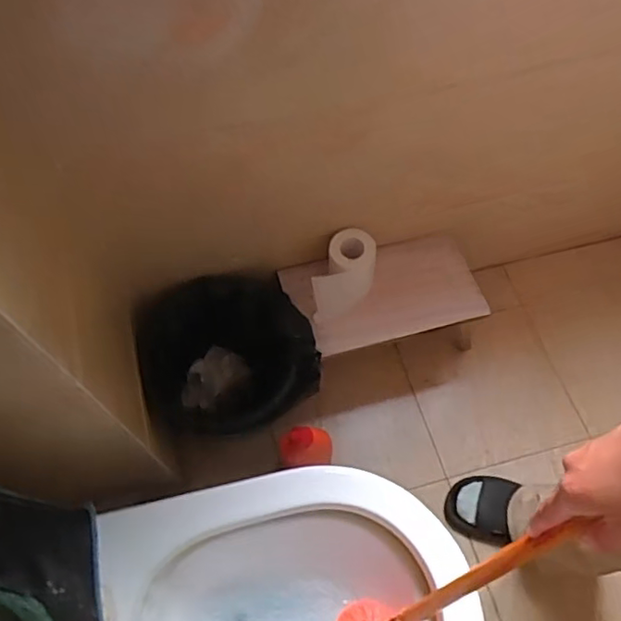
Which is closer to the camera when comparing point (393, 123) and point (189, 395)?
point (393, 123)

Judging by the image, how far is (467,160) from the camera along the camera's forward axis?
94.2 centimetres

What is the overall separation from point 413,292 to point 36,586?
2.464 feet

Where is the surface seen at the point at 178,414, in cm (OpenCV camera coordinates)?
(-22.3, 17.4, 95.7)

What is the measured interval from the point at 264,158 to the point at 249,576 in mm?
604

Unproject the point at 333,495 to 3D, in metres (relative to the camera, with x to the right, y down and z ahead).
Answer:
(0.028, 0.230, 0.721)

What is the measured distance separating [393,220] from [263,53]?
474mm

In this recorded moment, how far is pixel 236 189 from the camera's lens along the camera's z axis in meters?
0.870

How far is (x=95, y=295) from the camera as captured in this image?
862mm

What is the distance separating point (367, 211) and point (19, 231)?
0.560m

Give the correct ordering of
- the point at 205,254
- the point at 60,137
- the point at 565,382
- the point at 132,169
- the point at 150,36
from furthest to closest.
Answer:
the point at 565,382 → the point at 205,254 → the point at 132,169 → the point at 60,137 → the point at 150,36

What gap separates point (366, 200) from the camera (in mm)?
977

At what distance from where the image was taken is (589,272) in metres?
1.357

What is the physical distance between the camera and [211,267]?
99.7 cm

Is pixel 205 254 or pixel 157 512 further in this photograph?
pixel 205 254

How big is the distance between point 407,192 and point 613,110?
34.7 centimetres

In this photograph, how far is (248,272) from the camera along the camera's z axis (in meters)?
1.037

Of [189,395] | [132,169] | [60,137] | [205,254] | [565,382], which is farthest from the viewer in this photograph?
[565,382]

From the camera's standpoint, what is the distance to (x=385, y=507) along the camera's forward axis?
2.346ft

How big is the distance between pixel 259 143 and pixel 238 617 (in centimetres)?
66.6

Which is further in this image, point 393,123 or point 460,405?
point 460,405

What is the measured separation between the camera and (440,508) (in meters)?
1.093

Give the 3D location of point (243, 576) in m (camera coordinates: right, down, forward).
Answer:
(-0.096, 0.381, 0.831)
